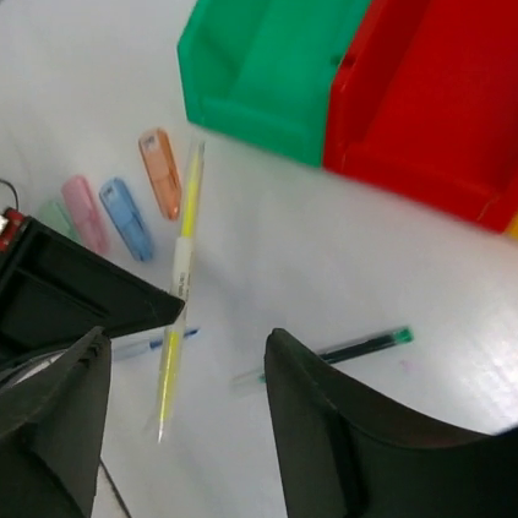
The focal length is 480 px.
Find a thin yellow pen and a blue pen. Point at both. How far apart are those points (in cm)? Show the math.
Thin yellow pen: at (184, 247), depth ≈ 24.3 cm
Blue pen: at (116, 198), depth ≈ 43.5 cm
Difference in the image plane ≈ 8.2 cm
Depth difference = 43.5 − 24.3 = 19.2 cm
Total distance = √(difference in the image plane² + depth difference²) = √(8.2² + 19.2²) = 20.9 cm
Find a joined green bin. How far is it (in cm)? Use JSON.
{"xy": [268, 33], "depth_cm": 39.1}
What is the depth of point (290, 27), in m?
0.383
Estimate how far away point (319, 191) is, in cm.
36.3
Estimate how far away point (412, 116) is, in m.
0.333
